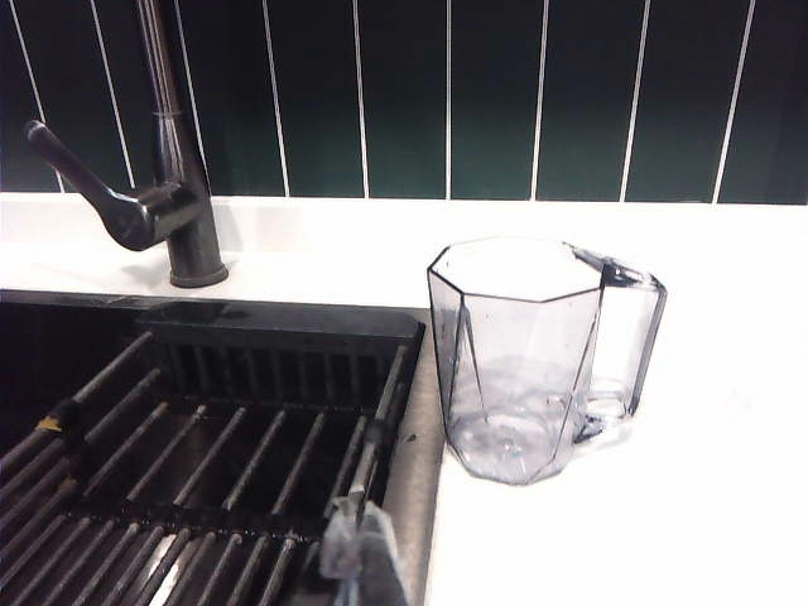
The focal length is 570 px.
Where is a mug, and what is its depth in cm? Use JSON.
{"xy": [546, 325], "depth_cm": 22.9}
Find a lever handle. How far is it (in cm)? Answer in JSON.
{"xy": [139, 220], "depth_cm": 41.8}
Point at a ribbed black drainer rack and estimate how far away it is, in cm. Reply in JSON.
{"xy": [186, 491], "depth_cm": 36.0}
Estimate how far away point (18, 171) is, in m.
0.58
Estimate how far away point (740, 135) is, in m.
0.48
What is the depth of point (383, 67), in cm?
49.2
